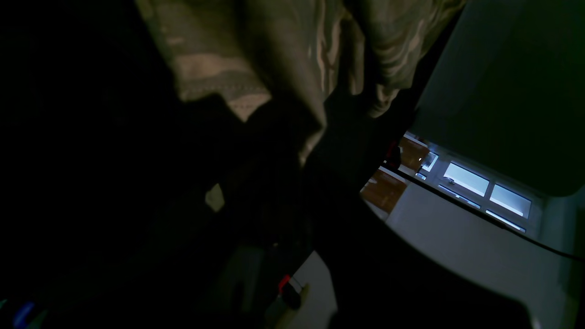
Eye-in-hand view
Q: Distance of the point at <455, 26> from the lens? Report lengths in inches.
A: 24.1 inches or so.
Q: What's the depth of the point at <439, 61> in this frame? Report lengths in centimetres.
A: Close to 67.7 centimetres.
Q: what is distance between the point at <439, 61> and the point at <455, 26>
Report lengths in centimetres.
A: It comes to 8.8 centimetres.
